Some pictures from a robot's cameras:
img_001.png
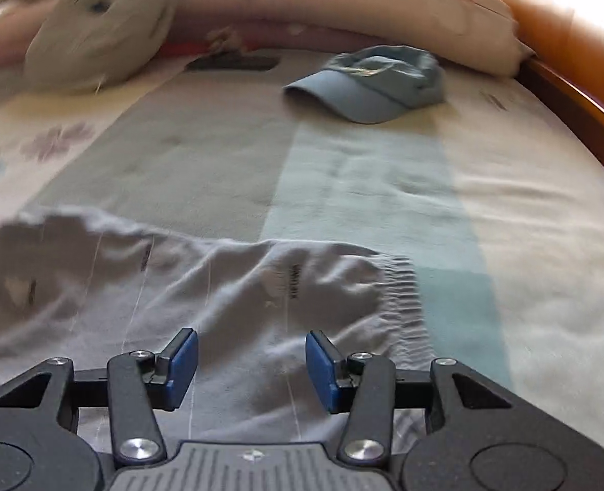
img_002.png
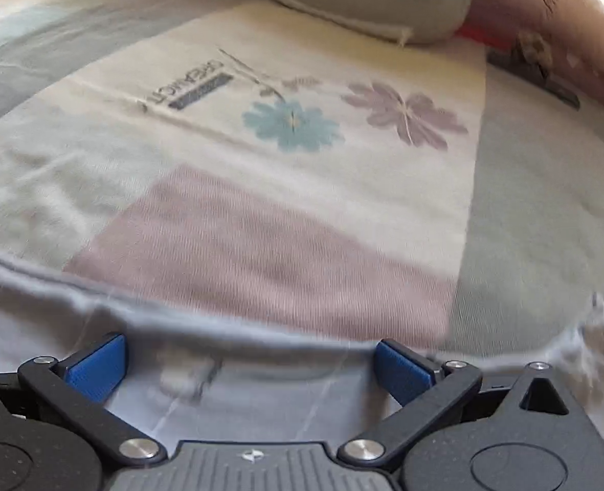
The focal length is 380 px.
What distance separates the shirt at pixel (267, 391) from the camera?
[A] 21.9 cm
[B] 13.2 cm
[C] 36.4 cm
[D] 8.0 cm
B
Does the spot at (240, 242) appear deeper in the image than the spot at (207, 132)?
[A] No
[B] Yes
A
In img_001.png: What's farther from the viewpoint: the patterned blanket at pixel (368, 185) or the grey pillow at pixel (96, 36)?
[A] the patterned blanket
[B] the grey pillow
B
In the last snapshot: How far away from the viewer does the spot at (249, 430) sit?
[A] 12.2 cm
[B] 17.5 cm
A
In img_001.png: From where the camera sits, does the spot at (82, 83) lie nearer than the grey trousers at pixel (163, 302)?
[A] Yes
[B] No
B
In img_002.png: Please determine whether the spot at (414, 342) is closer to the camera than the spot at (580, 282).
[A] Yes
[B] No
A
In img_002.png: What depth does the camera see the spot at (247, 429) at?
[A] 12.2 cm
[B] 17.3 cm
A
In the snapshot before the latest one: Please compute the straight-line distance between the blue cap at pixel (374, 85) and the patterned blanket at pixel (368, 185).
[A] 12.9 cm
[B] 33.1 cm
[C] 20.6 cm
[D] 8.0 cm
C
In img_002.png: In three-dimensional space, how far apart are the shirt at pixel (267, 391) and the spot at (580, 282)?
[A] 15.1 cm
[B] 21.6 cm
B
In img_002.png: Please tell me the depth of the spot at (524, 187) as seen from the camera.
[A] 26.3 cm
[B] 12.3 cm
A
